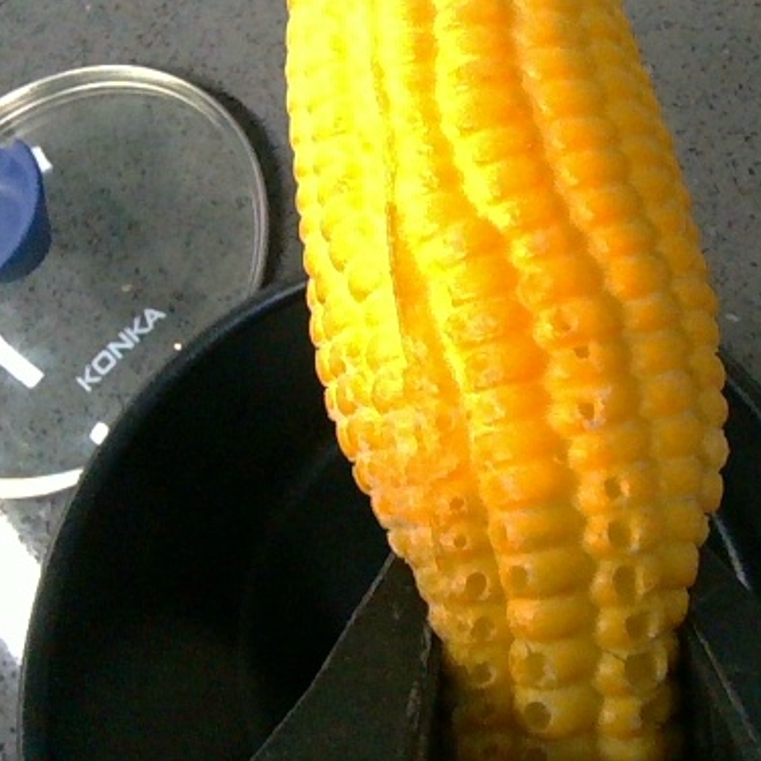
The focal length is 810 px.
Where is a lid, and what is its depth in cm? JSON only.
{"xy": [66, 237], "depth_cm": 29.1}
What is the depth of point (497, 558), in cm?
7.3
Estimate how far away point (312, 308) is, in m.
0.086
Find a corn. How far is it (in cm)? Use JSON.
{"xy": [513, 304], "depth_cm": 7.4}
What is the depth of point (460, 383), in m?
0.073
